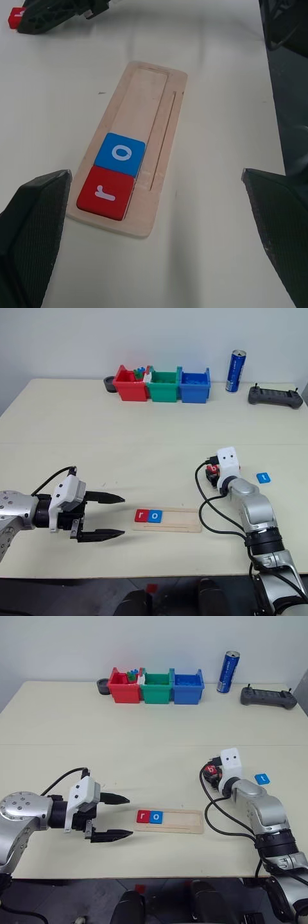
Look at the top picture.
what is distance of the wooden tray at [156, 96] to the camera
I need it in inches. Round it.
8 inches.

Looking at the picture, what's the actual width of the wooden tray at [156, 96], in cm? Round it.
5 centimetres.

